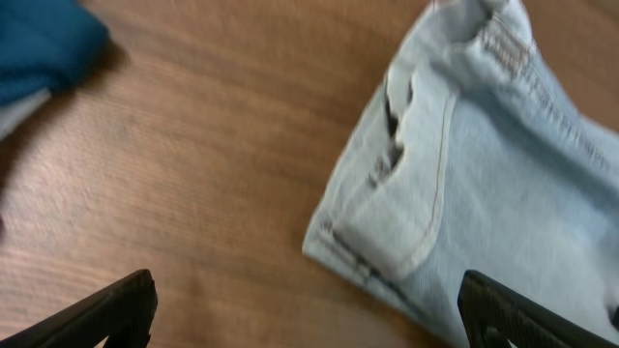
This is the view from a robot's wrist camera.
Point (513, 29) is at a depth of 17.0 cm.
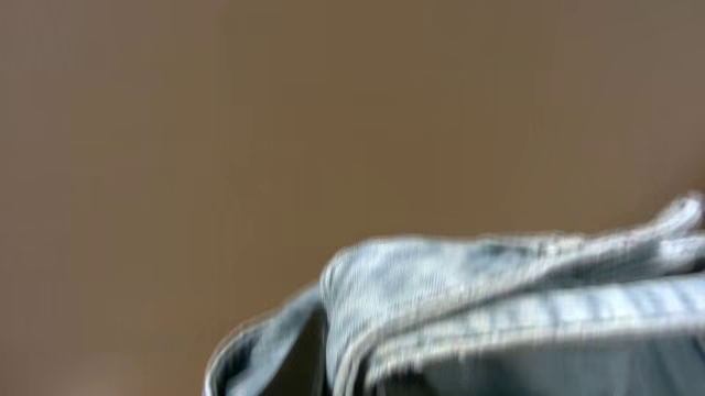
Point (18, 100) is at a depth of 30.8 cm.
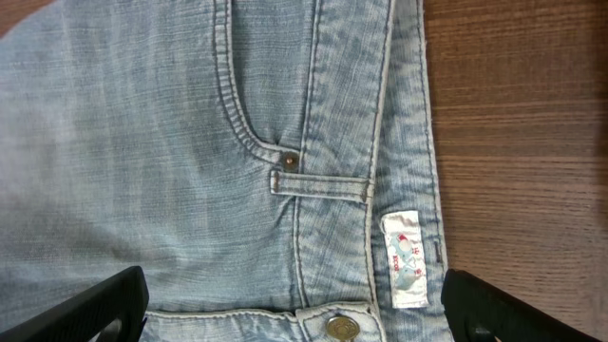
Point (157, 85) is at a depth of 19.7 cm.
